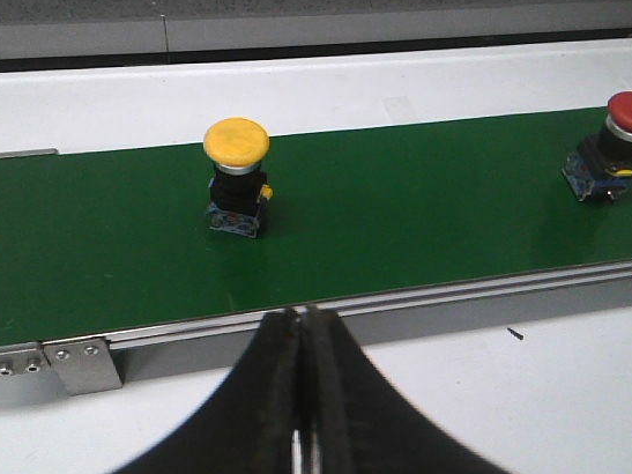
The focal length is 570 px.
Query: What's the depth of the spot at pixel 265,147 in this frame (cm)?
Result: 32.0 centimetres
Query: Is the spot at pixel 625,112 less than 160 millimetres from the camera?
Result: no
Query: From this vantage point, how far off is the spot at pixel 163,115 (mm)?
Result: 532 millimetres
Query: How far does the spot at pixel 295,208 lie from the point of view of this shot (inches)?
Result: 15.3 inches
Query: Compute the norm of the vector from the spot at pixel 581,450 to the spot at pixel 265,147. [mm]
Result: 278 millimetres
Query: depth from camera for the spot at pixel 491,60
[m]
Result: 0.630 metres
